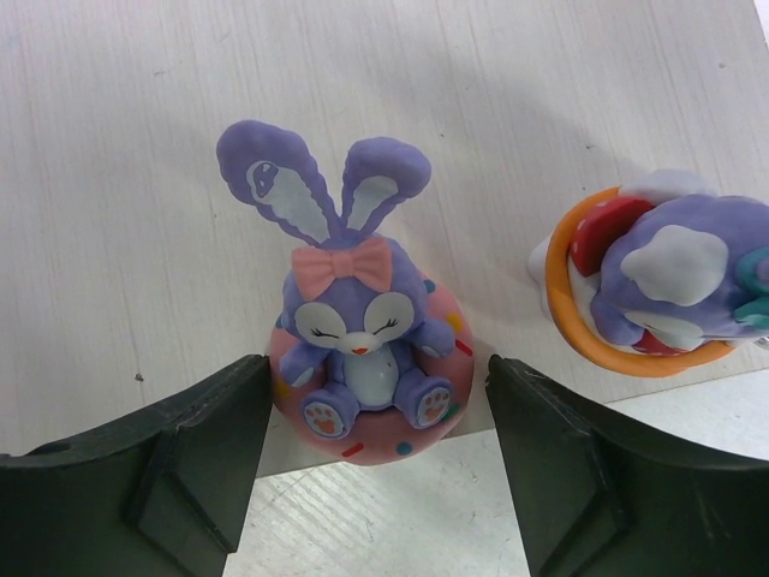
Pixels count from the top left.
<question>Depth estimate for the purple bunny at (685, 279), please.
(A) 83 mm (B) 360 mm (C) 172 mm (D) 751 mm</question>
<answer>(A)</answer>
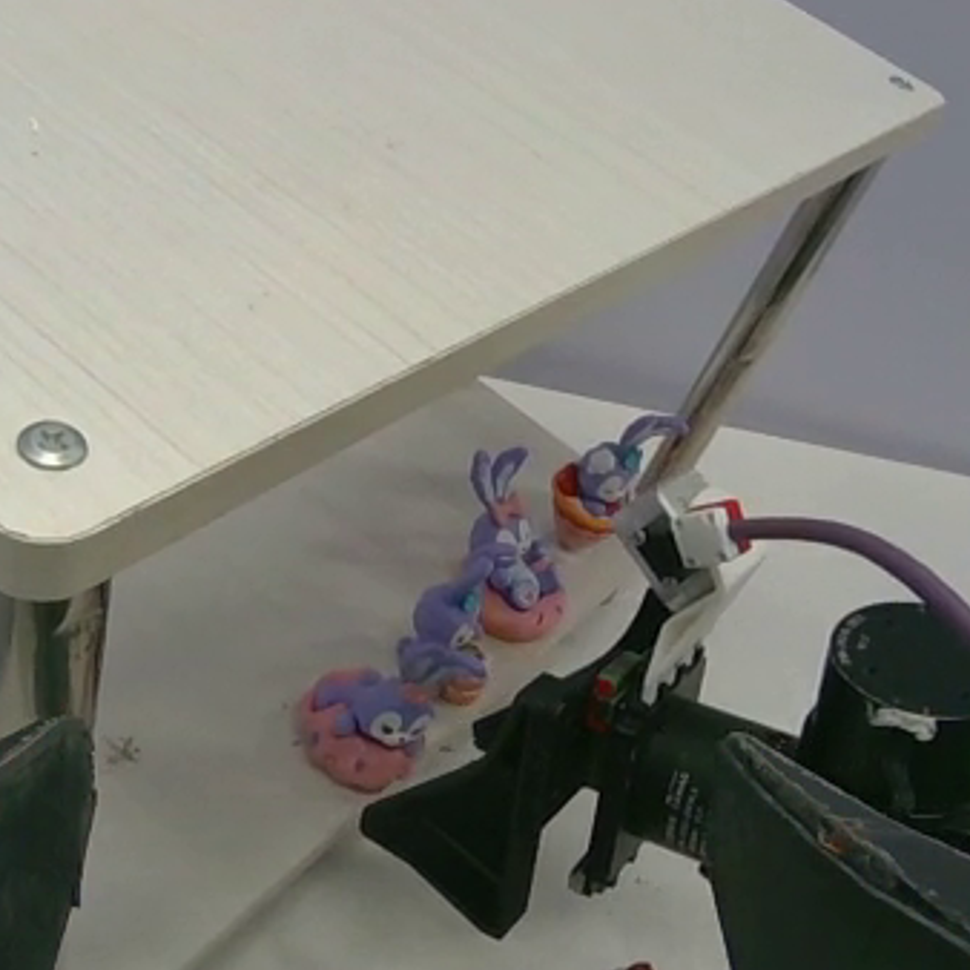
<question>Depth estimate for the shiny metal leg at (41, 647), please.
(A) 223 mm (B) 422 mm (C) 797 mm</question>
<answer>(A)</answer>
